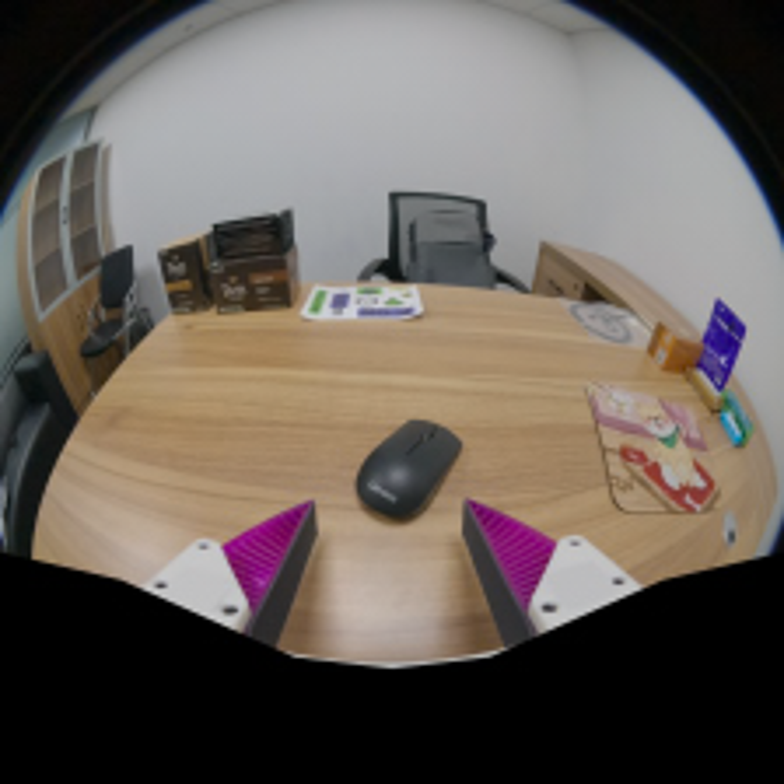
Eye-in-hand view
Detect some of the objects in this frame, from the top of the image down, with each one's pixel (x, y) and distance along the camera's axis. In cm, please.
- black mesh office chair: [432, 236], 104.5 cm
- dark brown box: [183, 264], 42.7 cm
- wooden cabinet: [561, 271], 104.7 cm
- dark brown box: [257, 281], 45.7 cm
- white printed paper: [369, 302], 51.7 cm
- white printed paper: [603, 320], 53.6 cm
- black computer mouse: [411, 463], 23.2 cm

